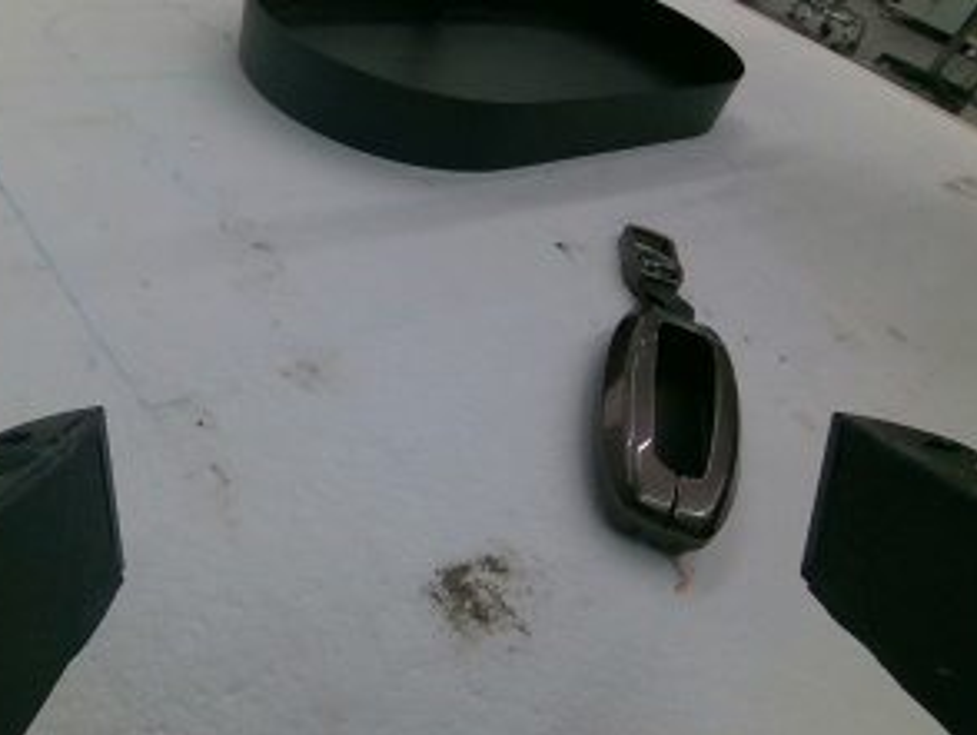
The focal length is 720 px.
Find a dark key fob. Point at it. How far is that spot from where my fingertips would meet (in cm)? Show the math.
Where the fingertips would meet: pixel (450, 447), depth ≈ 11.4 cm
Dark key fob: pixel (669, 407), depth ≈ 20.4 cm
Forward = object depth − fingertip depth = 20.4 − 11.4 = 9.0 cm
Right of the fingertips ≈ 7.0 cm
Down from the fingertips ≈ -0.5 cm
Total distance = √(forward² + right² + down²) = √(9.0² + 7.0² + (-0.5)²) = 11.4 cm
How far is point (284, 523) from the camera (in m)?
0.163
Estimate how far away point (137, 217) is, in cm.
22.6
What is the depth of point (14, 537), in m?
0.068
